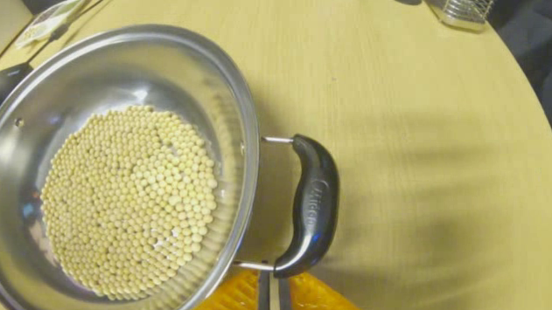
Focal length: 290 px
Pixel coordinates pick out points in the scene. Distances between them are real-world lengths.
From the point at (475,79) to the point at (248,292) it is 33.1 cm.
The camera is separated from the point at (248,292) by 10.9 cm.
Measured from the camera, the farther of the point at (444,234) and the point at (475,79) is the point at (475,79).
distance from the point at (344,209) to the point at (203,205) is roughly 10.4 cm
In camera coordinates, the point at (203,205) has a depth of 19.9 cm.
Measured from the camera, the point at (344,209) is 20.1 cm away.
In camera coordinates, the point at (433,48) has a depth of 28.0 cm.
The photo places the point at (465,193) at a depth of 19.8 cm.
